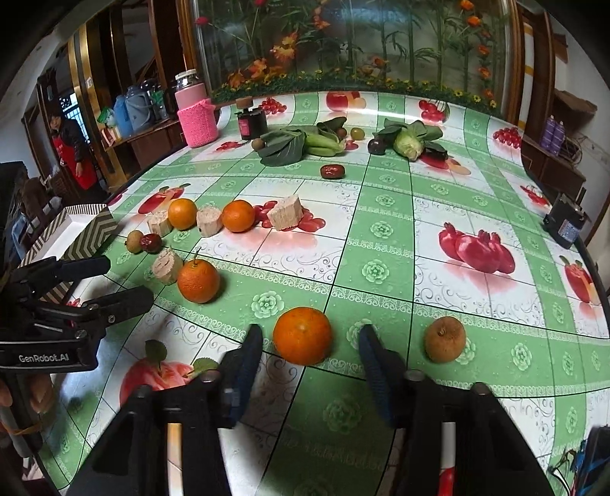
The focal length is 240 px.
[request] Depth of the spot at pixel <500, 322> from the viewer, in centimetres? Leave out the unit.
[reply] 13.0
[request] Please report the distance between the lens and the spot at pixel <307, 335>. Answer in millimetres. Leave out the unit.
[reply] 116
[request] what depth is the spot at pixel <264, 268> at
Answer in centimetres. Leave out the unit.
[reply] 18.2
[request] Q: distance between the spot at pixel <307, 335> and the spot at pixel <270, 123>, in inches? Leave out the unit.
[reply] 21.3
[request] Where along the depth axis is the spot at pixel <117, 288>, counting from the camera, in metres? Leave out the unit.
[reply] 0.180
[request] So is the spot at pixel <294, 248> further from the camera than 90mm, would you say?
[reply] yes
